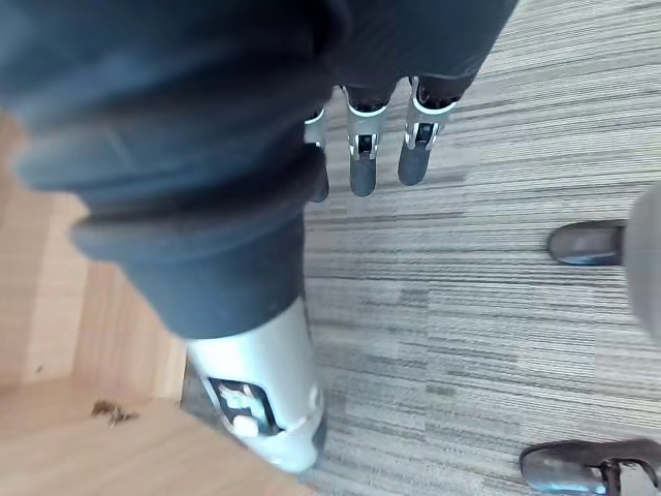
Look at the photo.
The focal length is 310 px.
> Which would the camera see as farther away: the spot at pixel (322,425) or the spot at pixel (362,451)?
The spot at pixel (362,451) is further.
> Give me the direct distance from the spot at pixel (611,289) to the spot at pixel (468,403). Answer in cm.
Just about 28.3 cm.
> Between the spot at pixel (652,86) and the spot at pixel (322,425), how far is it (cm)?
Close to 72.7 cm.
> Judging from the image, how far is the spot at pixel (653,57) from the spot at pixel (559,314) (cm)?
roughly 43.9 cm
> How far does the spot at pixel (559,314) lie from the point of view of this shot (cm)?
Around 49.8 cm.
> Estimate the camera's range to the spot at pixel (653,57). Answer in cm.
The depth is 48.0 cm.
